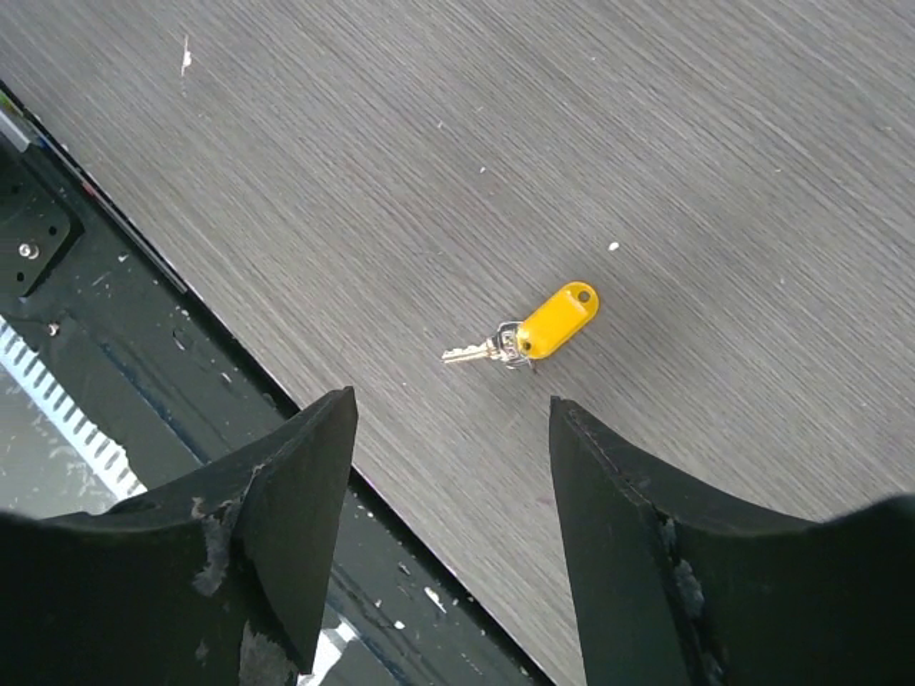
How long is the yellow-tagged key at (564, 315) at its longest point, in cm? Number only.
=> 4.9
I'd like to know the width of the yellow-tagged key at (564, 315). [cm] Number only.
=> 2.1
If I'm looking through this camera, how far away is the yellow-tagged key at (564, 315), in cm? Number only.
=> 28.6
